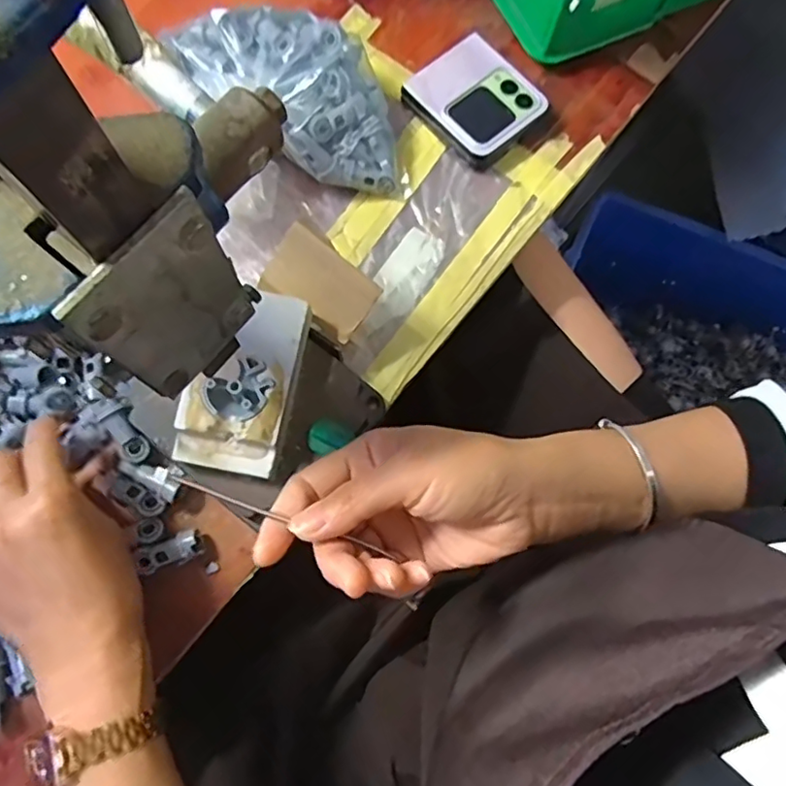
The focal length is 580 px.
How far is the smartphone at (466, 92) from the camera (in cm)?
43.9
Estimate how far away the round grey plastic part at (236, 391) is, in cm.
33.9
